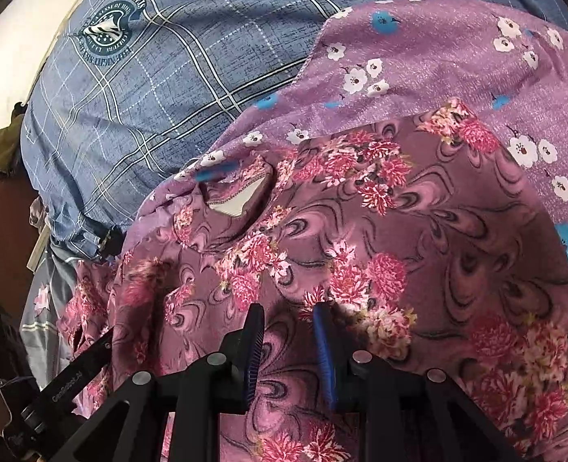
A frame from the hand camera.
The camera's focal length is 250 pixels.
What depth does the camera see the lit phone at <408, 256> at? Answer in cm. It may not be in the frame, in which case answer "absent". absent
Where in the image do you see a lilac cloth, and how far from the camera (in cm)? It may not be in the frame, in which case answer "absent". <463, 68>, 12.8 cm
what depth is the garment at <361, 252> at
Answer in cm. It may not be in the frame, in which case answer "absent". Roughly 12.7 cm.
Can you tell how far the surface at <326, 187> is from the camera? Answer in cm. Roughly 16.4 cm.
